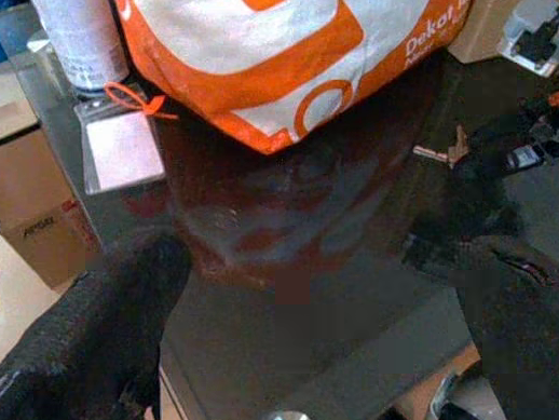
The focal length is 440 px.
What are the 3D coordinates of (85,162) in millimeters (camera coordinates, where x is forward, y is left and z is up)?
(353, 157, 38)

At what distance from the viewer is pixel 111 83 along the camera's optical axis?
15.37 inches

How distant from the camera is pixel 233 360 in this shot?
26.9cm

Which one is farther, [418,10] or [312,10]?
[418,10]

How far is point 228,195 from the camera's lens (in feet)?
1.13

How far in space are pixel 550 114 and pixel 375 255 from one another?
0.15 metres

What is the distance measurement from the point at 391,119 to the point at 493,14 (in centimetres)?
14.2

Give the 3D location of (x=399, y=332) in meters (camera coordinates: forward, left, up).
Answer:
(0.285, -0.079, -0.080)

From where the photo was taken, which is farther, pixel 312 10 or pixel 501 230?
pixel 501 230

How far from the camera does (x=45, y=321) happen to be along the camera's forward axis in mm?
63

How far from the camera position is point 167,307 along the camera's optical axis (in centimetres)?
9.0

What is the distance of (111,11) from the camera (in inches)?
13.97

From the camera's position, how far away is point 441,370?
272mm

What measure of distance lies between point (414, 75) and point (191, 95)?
0.23m

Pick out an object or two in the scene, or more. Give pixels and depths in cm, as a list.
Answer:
- bottle (71, 24): 34.3 cm
- keys (436, 153): 37.4 cm

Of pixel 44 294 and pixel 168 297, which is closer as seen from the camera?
pixel 168 297

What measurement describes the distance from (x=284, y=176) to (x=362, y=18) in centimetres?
12.9

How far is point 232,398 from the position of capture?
0.26 metres
